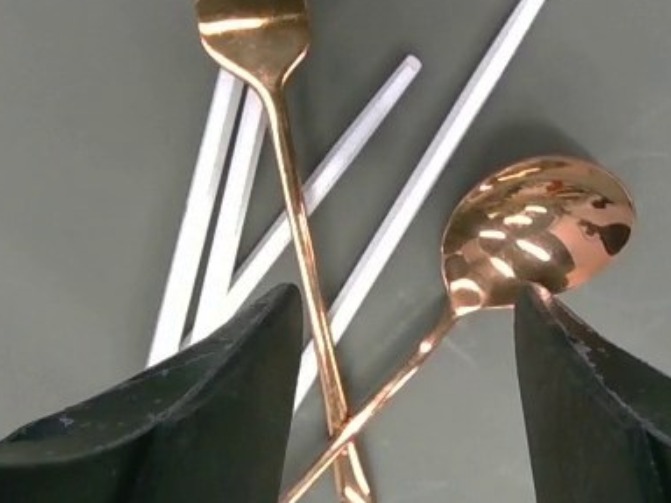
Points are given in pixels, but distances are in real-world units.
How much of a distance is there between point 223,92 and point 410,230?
59 mm

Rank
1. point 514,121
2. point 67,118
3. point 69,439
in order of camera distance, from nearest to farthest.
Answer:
point 69,439, point 514,121, point 67,118

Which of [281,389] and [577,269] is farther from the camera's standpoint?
[577,269]

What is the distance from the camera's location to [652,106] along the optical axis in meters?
0.15

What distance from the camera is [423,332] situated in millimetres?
196

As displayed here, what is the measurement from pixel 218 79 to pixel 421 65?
0.163 feet

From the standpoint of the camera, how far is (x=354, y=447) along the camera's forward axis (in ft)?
0.71

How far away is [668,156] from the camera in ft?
0.52

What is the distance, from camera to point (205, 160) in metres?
0.18

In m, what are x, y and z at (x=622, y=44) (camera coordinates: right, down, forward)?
(0.066, -0.048, 0.149)

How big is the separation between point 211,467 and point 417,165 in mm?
104

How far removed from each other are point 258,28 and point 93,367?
0.406ft

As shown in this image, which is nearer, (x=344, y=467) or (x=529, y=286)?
(x=529, y=286)

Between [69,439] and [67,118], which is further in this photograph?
[67,118]

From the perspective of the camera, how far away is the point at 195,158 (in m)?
0.18

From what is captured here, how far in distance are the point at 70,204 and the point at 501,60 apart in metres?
0.12

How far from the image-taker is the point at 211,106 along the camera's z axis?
0.17 metres

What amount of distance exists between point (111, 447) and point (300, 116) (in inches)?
4.59

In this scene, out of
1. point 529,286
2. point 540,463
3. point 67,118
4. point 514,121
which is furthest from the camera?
point 67,118

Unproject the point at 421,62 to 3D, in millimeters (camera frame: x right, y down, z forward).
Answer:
(20, -45, 160)

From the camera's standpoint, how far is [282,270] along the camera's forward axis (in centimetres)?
19.3

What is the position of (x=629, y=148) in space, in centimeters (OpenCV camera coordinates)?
(7.2, -2.5, 16.0)

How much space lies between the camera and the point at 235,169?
17.9 centimetres
